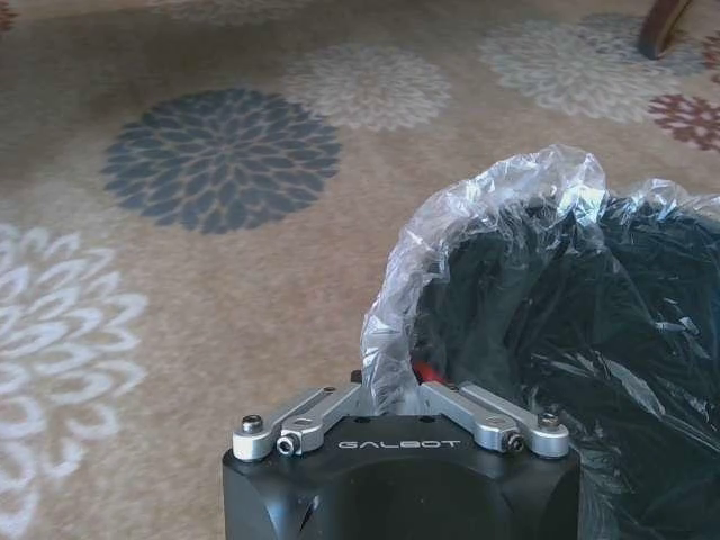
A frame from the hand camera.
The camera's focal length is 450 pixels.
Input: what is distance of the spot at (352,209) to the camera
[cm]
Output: Approximately 66.6 centimeters.
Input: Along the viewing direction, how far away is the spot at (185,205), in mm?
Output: That's 647 millimeters.
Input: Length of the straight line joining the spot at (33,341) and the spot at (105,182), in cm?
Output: Roughly 27.1 centimeters in a straight line.
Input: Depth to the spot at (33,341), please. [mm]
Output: Close to 499 millimeters.
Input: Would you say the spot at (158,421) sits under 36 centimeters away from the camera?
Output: No.
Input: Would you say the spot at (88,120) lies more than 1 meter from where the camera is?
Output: No.
